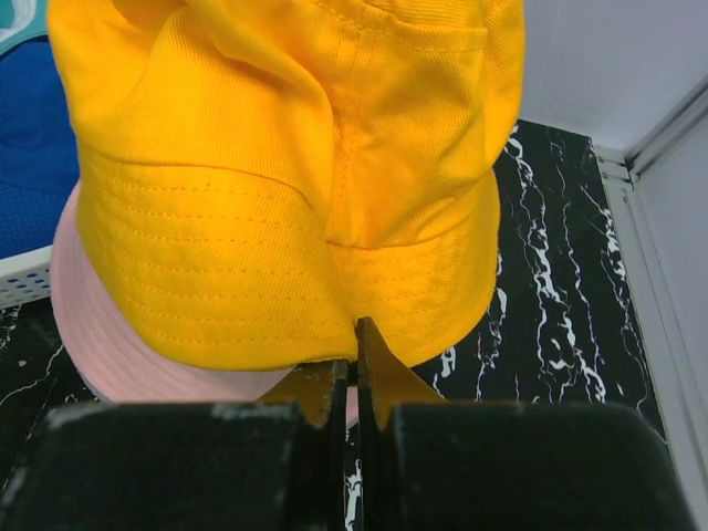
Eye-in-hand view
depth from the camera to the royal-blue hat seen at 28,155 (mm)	328
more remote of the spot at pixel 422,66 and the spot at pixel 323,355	spot at pixel 422,66
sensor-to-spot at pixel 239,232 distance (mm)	114
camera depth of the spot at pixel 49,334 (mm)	334
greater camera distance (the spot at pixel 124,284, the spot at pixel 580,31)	spot at pixel 580,31
